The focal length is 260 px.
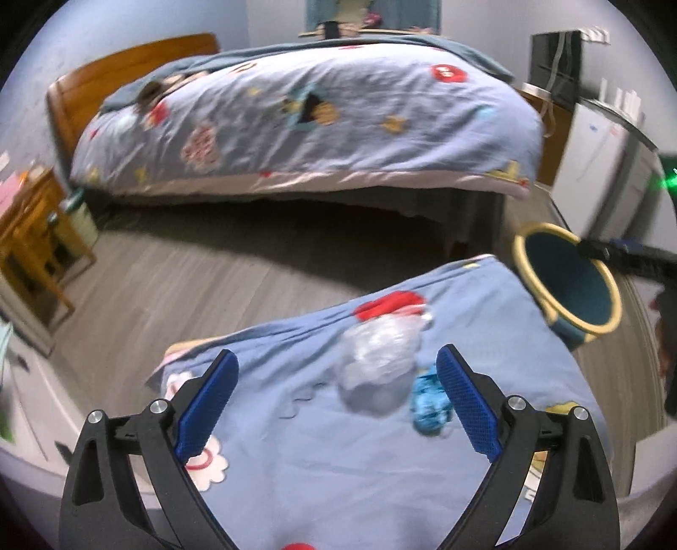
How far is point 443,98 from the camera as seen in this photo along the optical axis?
370 millimetres

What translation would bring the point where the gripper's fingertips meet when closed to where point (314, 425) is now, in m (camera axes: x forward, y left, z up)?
(0.101, 0.024, -0.112)

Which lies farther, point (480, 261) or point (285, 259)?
point (285, 259)

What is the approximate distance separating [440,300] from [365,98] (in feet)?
1.37

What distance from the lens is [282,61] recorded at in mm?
487

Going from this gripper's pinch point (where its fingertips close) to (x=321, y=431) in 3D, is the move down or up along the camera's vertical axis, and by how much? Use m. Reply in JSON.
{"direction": "down", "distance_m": 0.117}

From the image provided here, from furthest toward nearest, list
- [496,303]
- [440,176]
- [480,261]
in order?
[440,176] > [480,261] > [496,303]

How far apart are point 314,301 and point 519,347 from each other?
0.46 metres

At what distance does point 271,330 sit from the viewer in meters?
0.29

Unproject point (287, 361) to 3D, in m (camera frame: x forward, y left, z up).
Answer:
(0.270, 0.055, -0.089)

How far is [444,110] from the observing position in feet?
1.23

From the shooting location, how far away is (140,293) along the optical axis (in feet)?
2.14

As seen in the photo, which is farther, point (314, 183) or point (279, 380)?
point (314, 183)

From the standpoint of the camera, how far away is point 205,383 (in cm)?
8.0

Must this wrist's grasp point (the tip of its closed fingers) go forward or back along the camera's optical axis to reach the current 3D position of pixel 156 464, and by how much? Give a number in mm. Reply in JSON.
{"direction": "back", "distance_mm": 90}

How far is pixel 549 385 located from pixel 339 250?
0.61m

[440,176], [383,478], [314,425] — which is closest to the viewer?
[383,478]

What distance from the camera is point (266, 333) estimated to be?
11.30 inches

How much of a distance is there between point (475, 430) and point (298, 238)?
74.0 centimetres

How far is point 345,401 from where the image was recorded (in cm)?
24.8

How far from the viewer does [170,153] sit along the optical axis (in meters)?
0.62

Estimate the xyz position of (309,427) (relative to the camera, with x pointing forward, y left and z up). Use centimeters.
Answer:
(23.0, 3.0, -14.8)

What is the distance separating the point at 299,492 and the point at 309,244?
2.115 feet

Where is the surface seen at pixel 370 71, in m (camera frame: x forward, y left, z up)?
(0.410, -0.066, 0.431)

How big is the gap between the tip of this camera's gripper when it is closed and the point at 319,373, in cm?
15.0

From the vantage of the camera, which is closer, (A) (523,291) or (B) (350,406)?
(B) (350,406)

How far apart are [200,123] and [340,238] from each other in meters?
0.54
